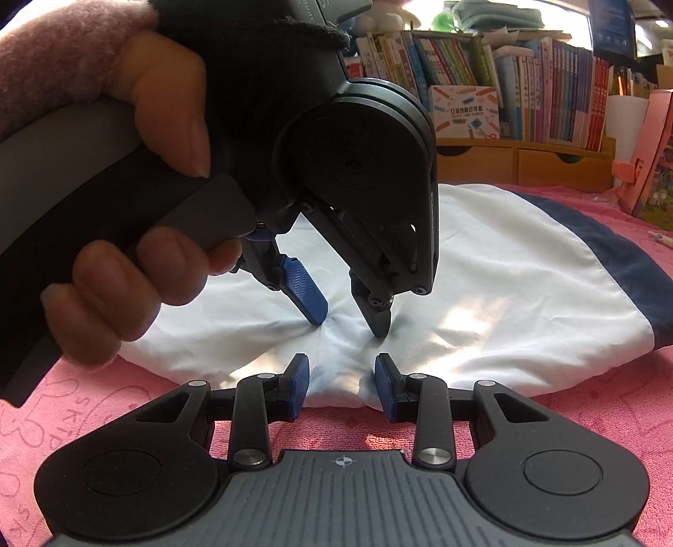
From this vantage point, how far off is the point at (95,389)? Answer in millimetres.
171 millimetres
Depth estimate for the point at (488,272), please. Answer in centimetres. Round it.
19 centimetres
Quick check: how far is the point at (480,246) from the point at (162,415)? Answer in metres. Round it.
0.22 metres
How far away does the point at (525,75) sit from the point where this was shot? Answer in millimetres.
394 millimetres
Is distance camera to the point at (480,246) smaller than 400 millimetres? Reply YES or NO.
YES
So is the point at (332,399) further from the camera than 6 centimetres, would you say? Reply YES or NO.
YES
